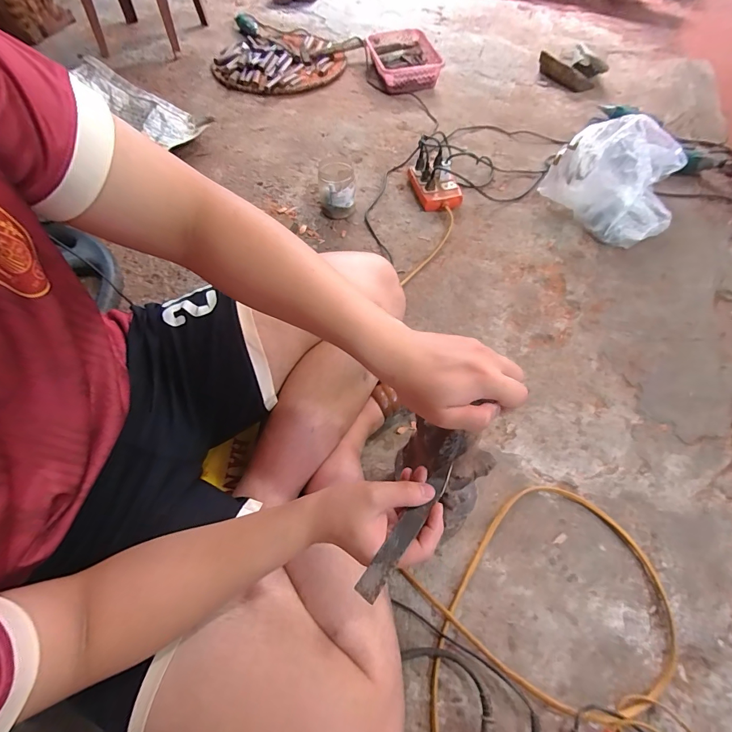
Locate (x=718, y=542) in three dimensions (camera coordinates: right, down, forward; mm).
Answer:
(529, 266, 558)

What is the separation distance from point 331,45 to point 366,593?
176.2 cm

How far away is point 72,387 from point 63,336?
51 mm

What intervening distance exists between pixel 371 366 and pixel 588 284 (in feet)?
2.425

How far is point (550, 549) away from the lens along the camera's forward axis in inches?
22.49

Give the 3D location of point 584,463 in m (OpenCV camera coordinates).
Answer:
(0.374, 0.168, 0.636)

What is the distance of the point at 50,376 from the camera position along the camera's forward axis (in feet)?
0.965

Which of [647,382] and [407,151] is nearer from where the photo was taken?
[647,382]

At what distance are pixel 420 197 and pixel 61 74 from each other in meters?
0.855

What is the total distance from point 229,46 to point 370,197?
94.9 cm

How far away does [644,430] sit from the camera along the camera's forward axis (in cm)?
65.7

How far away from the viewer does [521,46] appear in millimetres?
1382

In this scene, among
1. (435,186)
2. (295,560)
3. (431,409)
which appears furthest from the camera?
(435,186)

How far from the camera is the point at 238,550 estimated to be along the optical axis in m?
0.341

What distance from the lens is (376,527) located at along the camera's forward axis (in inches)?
12.83

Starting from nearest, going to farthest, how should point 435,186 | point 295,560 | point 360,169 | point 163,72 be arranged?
point 295,560
point 435,186
point 360,169
point 163,72

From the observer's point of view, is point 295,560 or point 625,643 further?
point 625,643

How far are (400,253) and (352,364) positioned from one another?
46.9 centimetres

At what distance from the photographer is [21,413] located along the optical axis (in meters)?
0.290

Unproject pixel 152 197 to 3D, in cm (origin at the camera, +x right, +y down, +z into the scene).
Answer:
(-17.1, -13.4, 29.6)

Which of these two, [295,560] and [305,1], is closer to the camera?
[295,560]

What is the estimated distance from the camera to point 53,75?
247mm

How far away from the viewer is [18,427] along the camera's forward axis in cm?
29.2
